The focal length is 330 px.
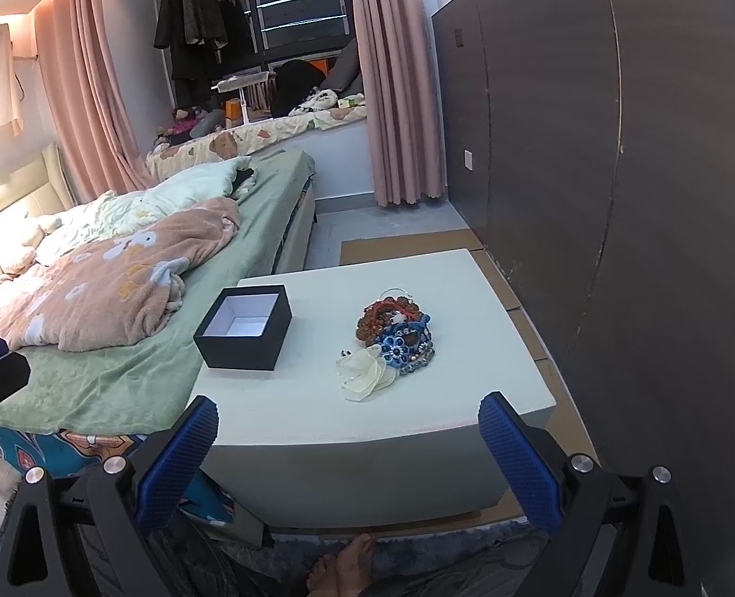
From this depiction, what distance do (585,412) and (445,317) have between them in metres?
0.608

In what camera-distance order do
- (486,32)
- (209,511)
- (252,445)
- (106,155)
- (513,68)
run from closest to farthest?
(252,445) < (209,511) < (513,68) < (486,32) < (106,155)

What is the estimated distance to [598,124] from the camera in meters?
0.527

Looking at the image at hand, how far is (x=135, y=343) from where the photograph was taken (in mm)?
491

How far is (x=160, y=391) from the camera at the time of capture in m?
0.398

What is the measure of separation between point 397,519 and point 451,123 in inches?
70.93

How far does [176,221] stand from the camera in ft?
2.453

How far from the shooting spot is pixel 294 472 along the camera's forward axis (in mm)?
358

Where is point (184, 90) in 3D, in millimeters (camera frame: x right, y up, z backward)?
(-1309, 1531, -1788)

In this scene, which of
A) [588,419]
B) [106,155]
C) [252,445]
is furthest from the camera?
[106,155]

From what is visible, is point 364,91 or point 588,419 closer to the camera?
point 588,419

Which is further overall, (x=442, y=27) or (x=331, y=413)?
(x=442, y=27)

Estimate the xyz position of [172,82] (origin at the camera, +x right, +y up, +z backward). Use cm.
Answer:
(-168.0, 192.0, -207.1)

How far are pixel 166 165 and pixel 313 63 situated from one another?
1.416 metres

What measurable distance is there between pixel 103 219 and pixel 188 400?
1.189 metres

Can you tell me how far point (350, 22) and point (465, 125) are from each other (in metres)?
1.741

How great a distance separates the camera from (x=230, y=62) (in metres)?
2.155

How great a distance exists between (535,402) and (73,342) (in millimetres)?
776

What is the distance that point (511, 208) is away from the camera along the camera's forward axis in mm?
1121

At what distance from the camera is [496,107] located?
103.0cm

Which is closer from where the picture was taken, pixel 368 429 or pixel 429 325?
pixel 368 429

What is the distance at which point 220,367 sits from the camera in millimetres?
424

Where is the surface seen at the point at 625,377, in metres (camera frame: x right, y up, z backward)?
(0.576, -0.172, -0.553)
